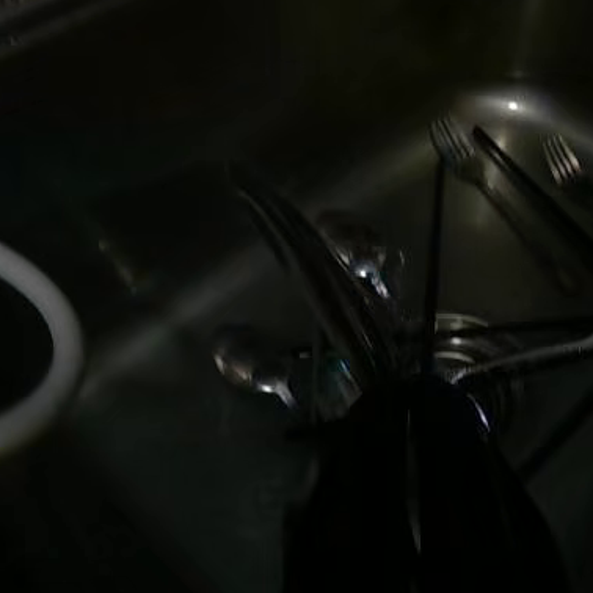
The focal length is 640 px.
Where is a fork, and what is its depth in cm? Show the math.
Pixel: (452, 145)
Edges: (433, 121), (566, 294)
Apparent size = √((566 - 433)² + (294 - 121)²) = 218 px
Physical size ≈ 16.4 cm
Depth = focal length · physical size / apparent size = 640 · 16.4 / 218 = 48.1 cm
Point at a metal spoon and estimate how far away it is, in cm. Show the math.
Pixel: (247, 361)
Edges: (239, 386), (275, 351)
Apparent size = √((275 - 239)² + (386 - 351)²) = 50 px
Physical size ≈ 3.0 cm
Depth = focal length · physical size / apparent size = 640 · 3.0 / 50 = 38.4 cm
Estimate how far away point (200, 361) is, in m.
0.382
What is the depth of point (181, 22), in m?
0.299
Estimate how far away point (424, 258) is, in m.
0.436
